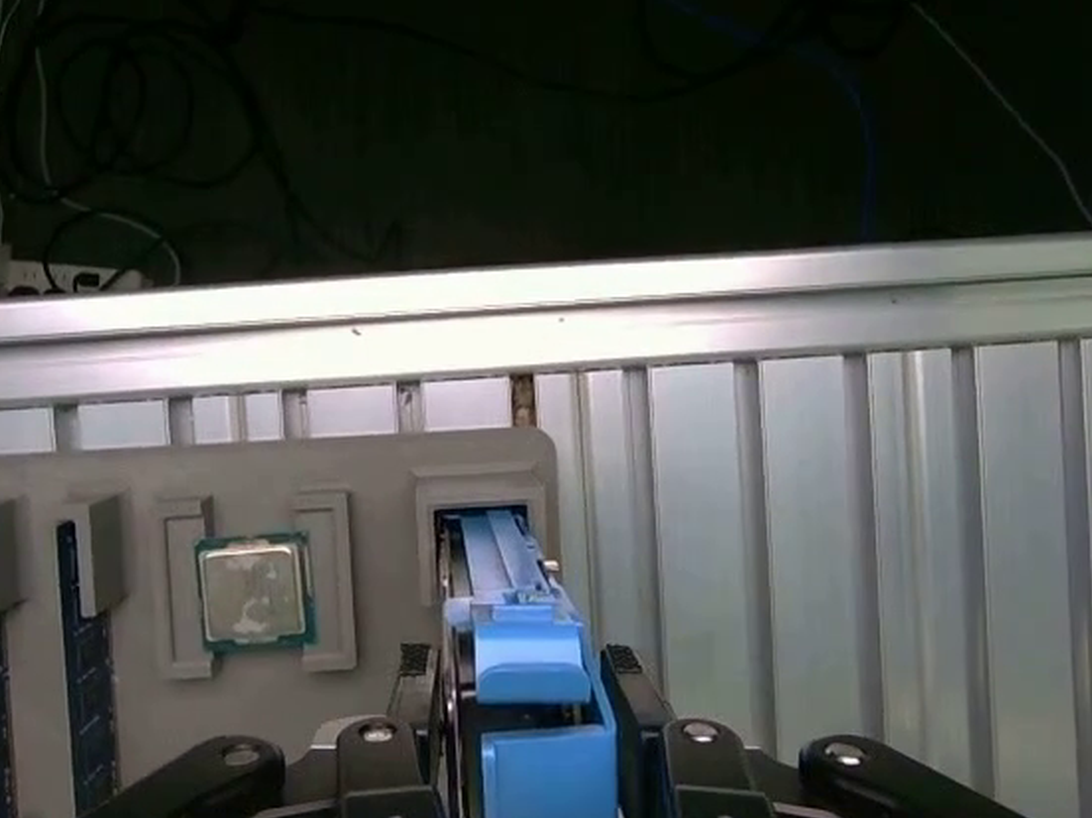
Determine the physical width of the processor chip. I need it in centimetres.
Roughly 3.4 centimetres.

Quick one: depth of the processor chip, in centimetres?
Roughly 25.4 centimetres.

